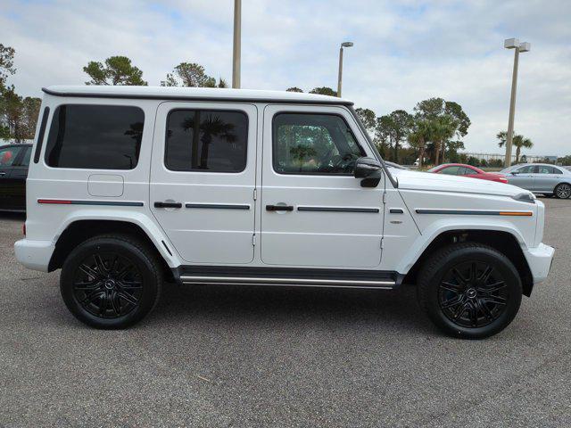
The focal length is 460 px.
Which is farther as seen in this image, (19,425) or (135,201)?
(135,201)

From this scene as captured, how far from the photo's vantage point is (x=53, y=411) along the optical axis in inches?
107

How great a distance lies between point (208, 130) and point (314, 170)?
974 millimetres

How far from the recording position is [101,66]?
41.7 m

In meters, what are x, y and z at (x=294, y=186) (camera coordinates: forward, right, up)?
(3.86, 0.08, 0.23)

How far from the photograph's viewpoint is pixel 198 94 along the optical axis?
392 cm

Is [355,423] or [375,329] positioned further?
[375,329]

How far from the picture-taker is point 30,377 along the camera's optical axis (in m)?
3.12

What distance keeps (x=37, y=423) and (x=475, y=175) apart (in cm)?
1623

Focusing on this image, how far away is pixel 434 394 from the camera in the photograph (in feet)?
9.84

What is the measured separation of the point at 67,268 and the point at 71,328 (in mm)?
553

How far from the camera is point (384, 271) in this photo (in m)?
3.94

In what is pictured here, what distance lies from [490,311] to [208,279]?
7.85 feet

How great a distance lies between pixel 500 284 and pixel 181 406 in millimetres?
2683

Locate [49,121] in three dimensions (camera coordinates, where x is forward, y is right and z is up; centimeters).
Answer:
(393, -200, 78)

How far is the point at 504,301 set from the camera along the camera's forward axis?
3848 mm

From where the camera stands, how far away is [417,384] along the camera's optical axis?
312cm

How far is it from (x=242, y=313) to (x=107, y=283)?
1270mm

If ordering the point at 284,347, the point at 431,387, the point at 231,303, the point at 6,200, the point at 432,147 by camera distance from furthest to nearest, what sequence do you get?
the point at 432,147
the point at 6,200
the point at 231,303
the point at 284,347
the point at 431,387

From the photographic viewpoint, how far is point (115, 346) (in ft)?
12.0

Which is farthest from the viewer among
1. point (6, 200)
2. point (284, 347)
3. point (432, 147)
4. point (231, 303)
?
point (432, 147)

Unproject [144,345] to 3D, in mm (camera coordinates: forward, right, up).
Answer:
(3697, -1123, -1051)

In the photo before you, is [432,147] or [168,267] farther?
[432,147]
